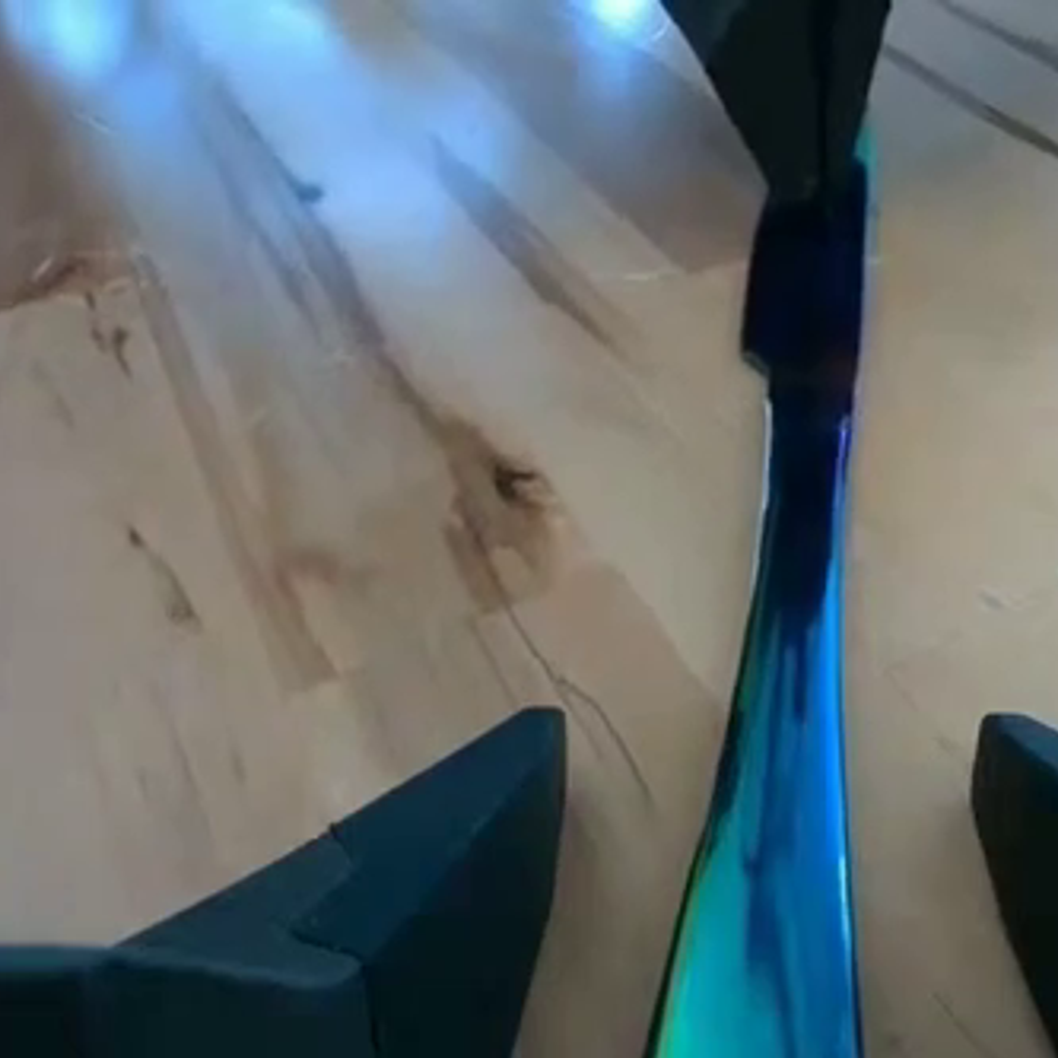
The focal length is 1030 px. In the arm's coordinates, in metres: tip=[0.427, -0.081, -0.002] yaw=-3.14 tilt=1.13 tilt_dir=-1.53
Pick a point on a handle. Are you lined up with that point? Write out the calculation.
Handle: pixel (776, 764)
Where the gripper would land if it went straight down: (779, 783)
Error right in the image ~ 0.000 m
Error up in the image ~ 0.002 m
Image right, in the arm's axes = (cos(yaw), sin(yaw)) = (cos(-3.14), sin(-3.14)) = (-1.000, -0.002)
Image up, in the arm's axes = (-sin(yaw), cos(yaw)) = (0.002, -1.000)
Move = error right * image right + error up * image up = 0.000 * (-1.000, -0.002) + 0.002 * (0.002, -1.000) = (0.000, -0.002) m
Goal = tip + move = (0.427, -0.081) + (0.000, -0.002) = (0.427, -0.083) m
Distance to move = sqrt(0.000**2 + (-0.002)**2) = 0.002 m
Lined up (within 0.02 m)? 0.002 < 0.02, so yes
